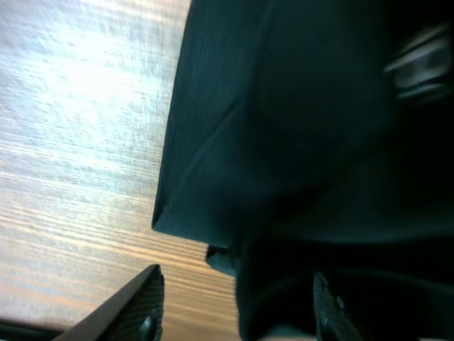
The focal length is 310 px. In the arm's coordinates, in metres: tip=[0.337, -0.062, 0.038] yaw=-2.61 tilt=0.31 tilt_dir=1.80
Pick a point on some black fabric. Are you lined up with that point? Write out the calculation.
Black fabric: pixel (357, 183)
Going straight down, the gripper lands at: (248, 183)
Offset right in the picture ≈ 0.042 m
Offset up in the picture ≈ 0.007 m
Picture right, in the arm's axes = (cos(yaw), sin(yaw)) = (cos(-2.61), sin(-2.61)) = (-0.862, -0.507)
Picture up, in the arm's axes = (-sin(yaw), cos(yaw)) = (0.507, -0.862)
Move = offset right × picture right + offset up × picture up = 0.042 × (-0.862, -0.507) + 0.007 × (0.507, -0.862) = (-0.033, -0.027) m
Target = tip + move = (0.337, -0.062) + (-0.033, -0.027) = (0.304, -0.089) m
Distance to move = √((-0.033)² + (-0.027)²) = 0.043 m
Lined up (within 0.02 m)? 0.043 ≥ 0.02, so no
